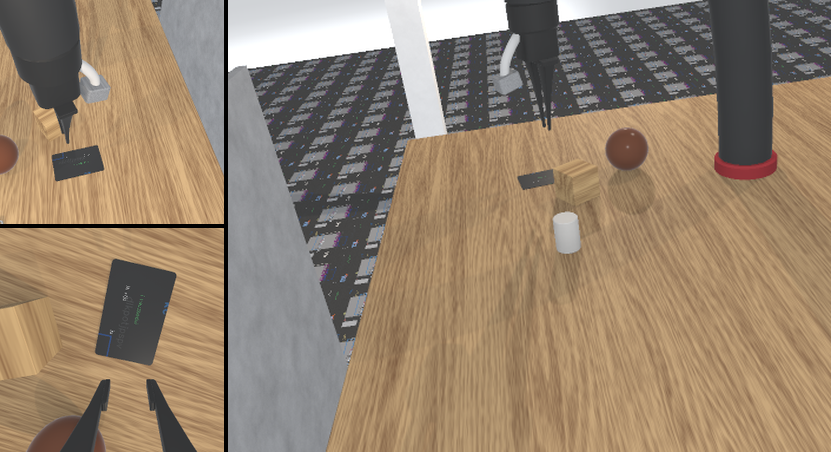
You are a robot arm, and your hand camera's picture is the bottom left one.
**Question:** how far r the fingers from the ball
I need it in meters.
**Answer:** about 0.100 meters

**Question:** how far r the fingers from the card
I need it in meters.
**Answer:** about 0.082 meters

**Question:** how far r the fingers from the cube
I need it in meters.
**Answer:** about 0.086 meters

